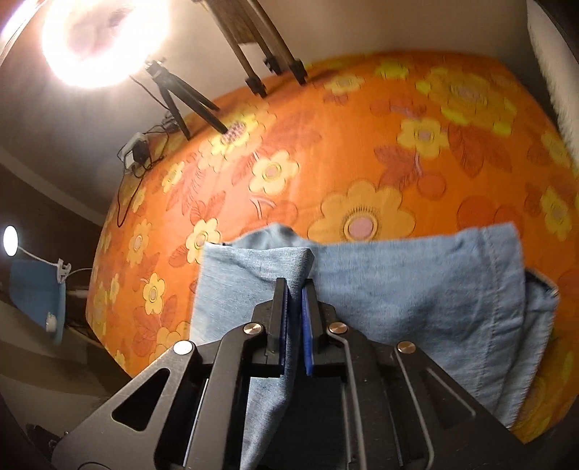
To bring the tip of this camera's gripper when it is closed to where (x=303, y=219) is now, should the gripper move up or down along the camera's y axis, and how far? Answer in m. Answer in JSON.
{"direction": "up", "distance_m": 0.046}

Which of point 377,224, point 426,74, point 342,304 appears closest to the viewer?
point 342,304

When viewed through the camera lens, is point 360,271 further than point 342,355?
Yes

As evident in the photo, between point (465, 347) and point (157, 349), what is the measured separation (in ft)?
1.18

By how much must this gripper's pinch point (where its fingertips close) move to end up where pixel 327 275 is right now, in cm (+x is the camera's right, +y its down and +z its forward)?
(2.6, -0.1, 3.2)

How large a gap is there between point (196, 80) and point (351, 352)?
57.5cm

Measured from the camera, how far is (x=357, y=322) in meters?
0.14

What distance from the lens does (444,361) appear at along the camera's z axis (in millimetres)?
102

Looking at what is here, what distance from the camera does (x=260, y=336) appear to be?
76 mm

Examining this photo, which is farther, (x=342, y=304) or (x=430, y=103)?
(x=430, y=103)

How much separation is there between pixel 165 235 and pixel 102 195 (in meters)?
1.20

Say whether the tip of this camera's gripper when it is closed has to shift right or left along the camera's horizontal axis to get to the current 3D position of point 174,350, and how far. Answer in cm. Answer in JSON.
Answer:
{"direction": "left", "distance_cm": 4.1}

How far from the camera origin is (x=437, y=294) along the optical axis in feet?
0.38

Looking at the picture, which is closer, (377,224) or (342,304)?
(342,304)

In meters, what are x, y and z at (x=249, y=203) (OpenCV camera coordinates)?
(-0.051, -0.031, 0.272)

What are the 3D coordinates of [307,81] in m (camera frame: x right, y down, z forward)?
(0.030, -0.264, 0.339)

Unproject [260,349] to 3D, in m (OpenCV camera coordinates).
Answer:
(-0.012, 0.046, 0.075)

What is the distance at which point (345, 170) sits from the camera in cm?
23.5

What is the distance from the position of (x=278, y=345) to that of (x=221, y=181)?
0.922 feet

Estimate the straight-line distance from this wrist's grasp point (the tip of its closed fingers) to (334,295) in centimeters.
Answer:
3.9

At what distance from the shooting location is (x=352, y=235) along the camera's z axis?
20.4 centimetres

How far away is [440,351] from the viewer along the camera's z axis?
0.11 meters

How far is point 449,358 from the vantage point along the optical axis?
0.10m

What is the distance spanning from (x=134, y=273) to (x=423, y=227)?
455 mm

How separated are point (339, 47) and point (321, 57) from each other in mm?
45

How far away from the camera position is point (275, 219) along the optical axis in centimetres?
24.6

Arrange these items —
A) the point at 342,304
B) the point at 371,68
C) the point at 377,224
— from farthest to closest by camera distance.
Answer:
the point at 371,68 > the point at 377,224 > the point at 342,304
